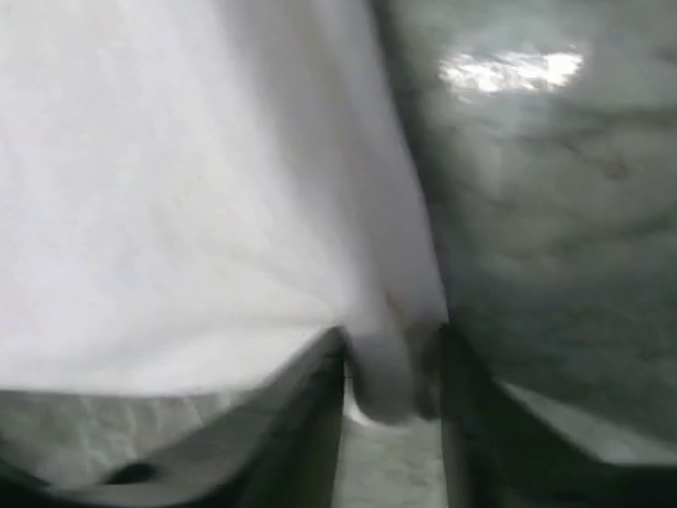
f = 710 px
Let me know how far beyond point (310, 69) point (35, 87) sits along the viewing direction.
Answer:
0.07 m
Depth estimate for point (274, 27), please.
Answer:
0.13 m
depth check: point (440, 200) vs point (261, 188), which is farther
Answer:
point (261, 188)
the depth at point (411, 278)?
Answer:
0.14 m
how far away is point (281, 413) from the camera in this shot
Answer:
0.10 m
